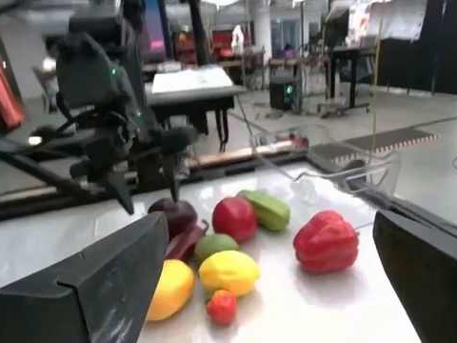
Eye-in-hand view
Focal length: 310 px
**Question:** If the image were wrongly displayed as its mirror image, which way would one look from the pepper at x=327, y=237 to find the small red fruit at x=223, y=301, right or left?
**Answer:** Right.

**Question:** Does a band rising from the image's bottom edge touch the small red fruit at x=223, y=301 before it touches the pepper at x=327, y=237?
**Answer:** Yes.

**Question:** If the gripper shifted slightly left, as seen from its camera, would its distance to the pepper at x=327, y=237 become smaller or larger?
**Answer:** Larger.

**Question:** Using screen coordinates where y increases downward, is the dy needed to move a cursor from the small red fruit at x=223, y=301 to the pepper at x=327, y=237 positive or negative?
**Answer:** Negative.

